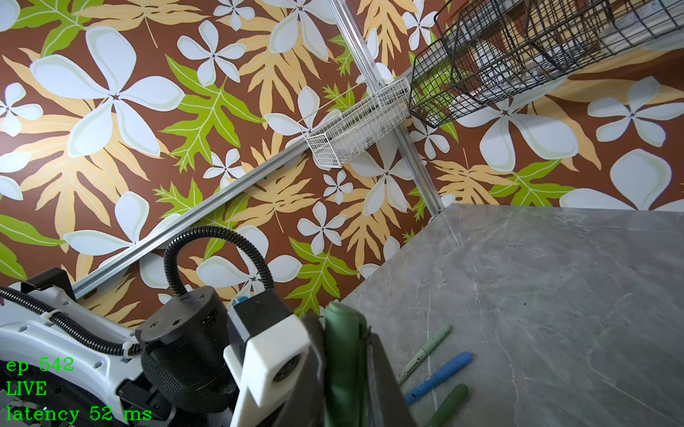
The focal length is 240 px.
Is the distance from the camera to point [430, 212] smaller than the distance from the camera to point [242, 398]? no
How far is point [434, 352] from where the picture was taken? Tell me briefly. 399 mm from the camera.
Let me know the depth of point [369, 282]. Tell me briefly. 680 mm, roughly.
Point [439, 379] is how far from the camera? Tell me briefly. 351 mm.
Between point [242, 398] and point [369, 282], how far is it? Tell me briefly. Just about 569 mm.
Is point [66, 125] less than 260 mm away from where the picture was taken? no
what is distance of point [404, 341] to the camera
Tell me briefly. Approximately 450 mm.
